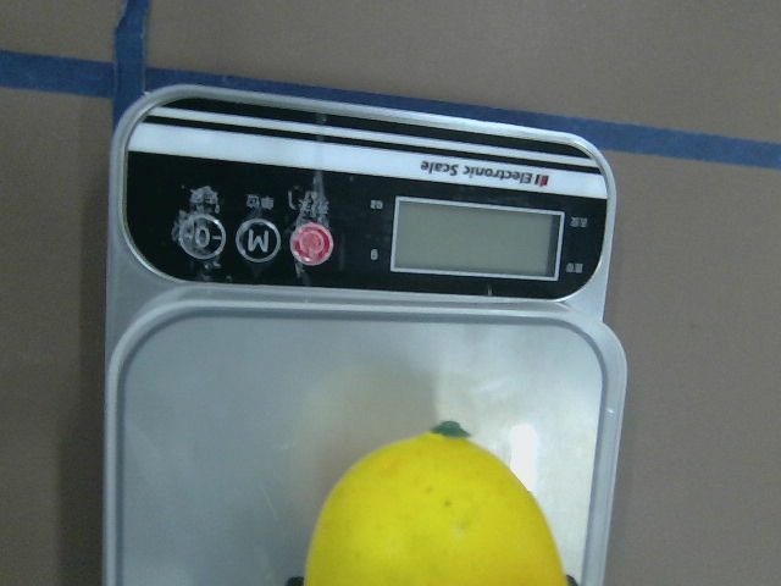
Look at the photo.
| width across the blank display @ (480, 238) | 0.023 metres |
| the blank display @ (480, 238) camera range | 0.182 metres |
